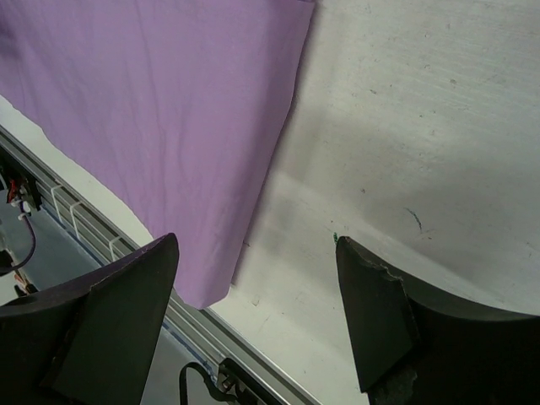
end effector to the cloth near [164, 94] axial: 0.091 metres.
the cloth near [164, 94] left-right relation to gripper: Left.
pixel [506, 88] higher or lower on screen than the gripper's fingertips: Higher.
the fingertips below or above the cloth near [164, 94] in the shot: Below.
